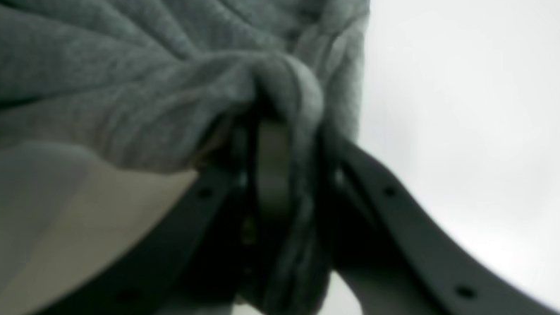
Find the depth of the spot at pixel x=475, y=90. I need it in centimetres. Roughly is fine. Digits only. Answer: 19
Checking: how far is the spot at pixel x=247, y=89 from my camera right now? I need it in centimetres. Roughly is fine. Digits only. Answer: 10
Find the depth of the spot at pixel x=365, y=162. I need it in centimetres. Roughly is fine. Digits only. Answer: 9
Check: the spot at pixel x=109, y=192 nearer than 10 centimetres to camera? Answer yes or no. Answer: No
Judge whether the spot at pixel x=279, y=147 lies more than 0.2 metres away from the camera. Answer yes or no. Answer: No
